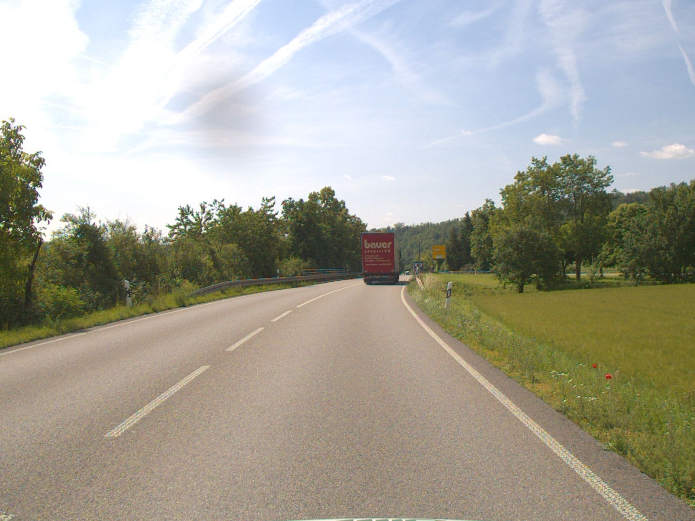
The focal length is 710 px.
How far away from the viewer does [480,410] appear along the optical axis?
7.31 meters

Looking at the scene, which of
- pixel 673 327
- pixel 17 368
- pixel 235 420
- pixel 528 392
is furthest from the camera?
pixel 673 327

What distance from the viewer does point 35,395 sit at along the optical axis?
320 inches

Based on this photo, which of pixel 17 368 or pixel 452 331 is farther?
pixel 452 331

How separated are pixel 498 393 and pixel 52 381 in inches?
217

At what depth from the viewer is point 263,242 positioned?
54.0 metres

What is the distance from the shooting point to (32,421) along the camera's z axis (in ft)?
22.1

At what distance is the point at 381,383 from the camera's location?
874 cm

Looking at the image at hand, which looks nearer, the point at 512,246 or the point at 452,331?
the point at 452,331

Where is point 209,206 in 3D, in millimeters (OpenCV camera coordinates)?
(-11024, -4142, 56528)

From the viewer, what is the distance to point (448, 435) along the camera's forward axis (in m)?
6.20

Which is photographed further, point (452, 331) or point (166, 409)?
point (452, 331)

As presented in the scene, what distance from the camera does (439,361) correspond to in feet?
35.2

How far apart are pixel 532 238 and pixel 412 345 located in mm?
59208

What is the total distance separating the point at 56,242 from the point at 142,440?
2171 cm

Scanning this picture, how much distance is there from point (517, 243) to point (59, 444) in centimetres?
6527

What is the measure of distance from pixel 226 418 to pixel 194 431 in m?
0.59

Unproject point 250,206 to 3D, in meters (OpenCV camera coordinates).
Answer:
(-7.63, -4.02, 55.94)

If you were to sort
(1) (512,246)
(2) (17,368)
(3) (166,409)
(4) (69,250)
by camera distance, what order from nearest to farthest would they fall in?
(3) (166,409) → (2) (17,368) → (4) (69,250) → (1) (512,246)

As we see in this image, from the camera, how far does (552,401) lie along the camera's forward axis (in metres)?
7.85

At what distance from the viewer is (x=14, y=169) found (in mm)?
18318

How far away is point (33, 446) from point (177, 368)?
410cm

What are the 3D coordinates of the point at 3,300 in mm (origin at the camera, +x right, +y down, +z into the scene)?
(-9673, 1068, 20006)
